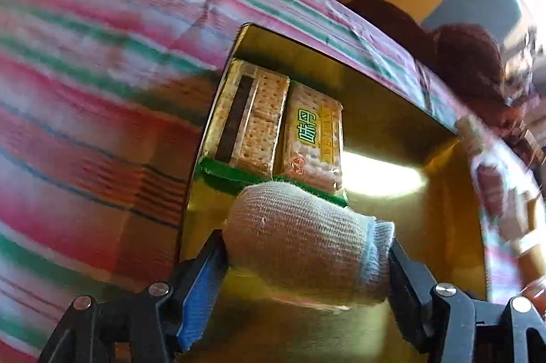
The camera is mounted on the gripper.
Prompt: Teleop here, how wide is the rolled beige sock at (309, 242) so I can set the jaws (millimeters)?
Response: Approximately 38 millimeters.

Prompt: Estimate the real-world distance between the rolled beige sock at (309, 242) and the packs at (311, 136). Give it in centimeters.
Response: Approximately 11.8 centimeters.

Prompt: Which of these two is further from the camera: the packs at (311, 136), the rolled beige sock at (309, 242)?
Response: The packs.

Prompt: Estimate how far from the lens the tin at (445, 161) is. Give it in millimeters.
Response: Approximately 303 millimeters.

